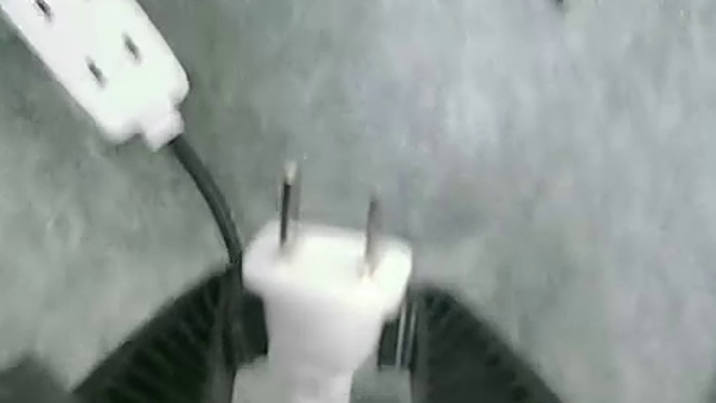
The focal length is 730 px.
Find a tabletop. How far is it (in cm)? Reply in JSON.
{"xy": [681, 129], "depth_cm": 29.2}
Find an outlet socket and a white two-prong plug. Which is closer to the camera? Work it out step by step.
Outlet socket: at (93, 43), depth ≈ 20.3 cm
White two-prong plug: at (325, 275), depth ≈ 11.0 cm
Depths: 11.0 < 20.3
Closer to the camera: white two-prong plug
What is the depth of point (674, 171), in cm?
29.1
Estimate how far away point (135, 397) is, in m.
0.093
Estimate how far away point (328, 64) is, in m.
0.244
